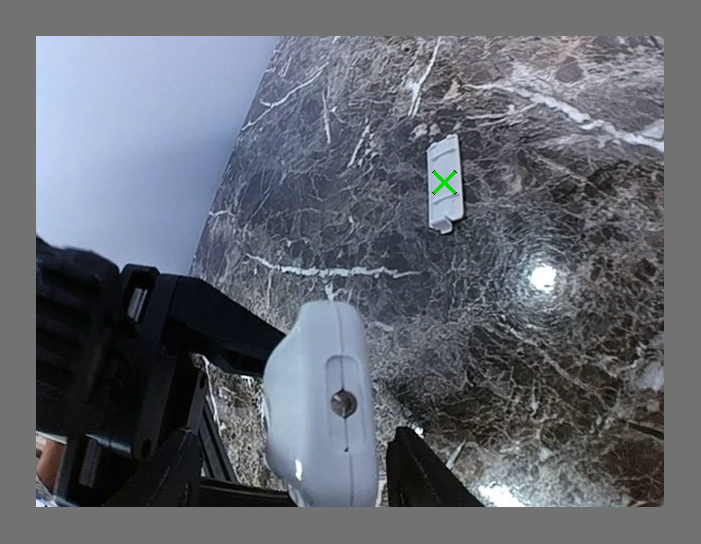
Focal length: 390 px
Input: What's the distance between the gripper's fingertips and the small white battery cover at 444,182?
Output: 6.7 inches
